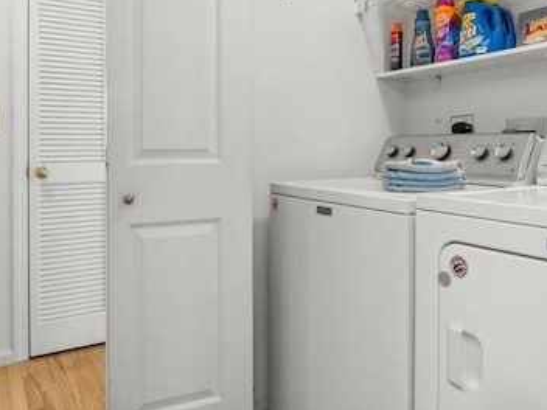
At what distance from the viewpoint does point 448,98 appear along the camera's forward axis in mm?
2074

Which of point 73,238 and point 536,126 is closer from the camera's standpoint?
point 536,126

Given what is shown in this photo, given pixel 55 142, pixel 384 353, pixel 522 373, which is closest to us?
pixel 522 373

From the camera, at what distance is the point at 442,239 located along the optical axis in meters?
1.21

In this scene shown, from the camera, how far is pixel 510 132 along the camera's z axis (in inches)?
70.6

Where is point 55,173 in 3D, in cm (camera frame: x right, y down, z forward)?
(-112, -17, 269)

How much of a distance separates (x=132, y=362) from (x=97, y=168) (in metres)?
1.46

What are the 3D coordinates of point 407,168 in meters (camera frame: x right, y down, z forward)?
(0.37, -0.10, 1.40)

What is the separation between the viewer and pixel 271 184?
190cm

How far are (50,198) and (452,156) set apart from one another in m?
1.99

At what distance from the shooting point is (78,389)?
7.84ft

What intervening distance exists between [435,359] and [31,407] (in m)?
1.73

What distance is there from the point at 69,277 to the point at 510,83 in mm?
2303

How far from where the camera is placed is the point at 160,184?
5.26 ft

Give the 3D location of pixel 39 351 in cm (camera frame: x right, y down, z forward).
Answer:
(-116, 72, 272)

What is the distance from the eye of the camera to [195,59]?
5.29ft

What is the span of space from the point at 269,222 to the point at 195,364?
1.78ft

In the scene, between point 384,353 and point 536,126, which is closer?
point 384,353

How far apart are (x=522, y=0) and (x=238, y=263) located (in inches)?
54.7

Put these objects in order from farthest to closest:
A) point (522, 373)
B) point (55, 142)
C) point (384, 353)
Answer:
1. point (55, 142)
2. point (384, 353)
3. point (522, 373)

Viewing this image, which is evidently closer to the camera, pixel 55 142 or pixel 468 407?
pixel 468 407

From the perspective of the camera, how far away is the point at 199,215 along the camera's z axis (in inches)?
65.9

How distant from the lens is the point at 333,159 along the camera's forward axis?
6.97 ft
